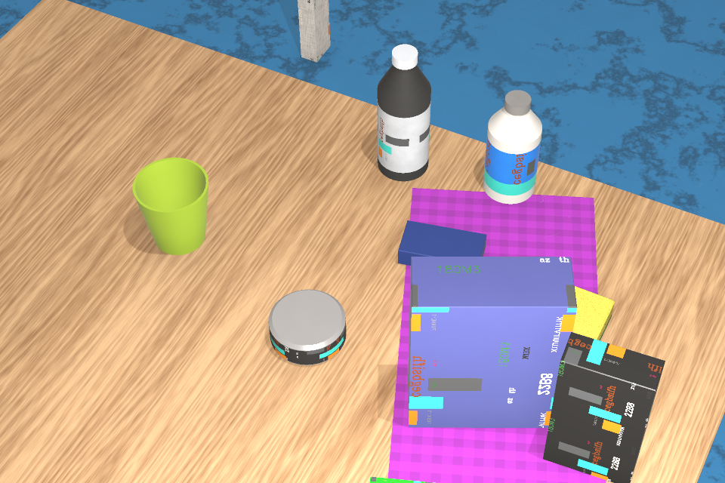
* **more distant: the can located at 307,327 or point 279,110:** Point 279,110.
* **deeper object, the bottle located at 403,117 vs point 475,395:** The bottle located at 403,117.
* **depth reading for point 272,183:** 159 centimetres.
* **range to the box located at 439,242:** 149 centimetres.
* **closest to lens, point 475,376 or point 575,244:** Point 475,376.
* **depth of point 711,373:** 139 centimetres.
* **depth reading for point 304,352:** 138 centimetres.
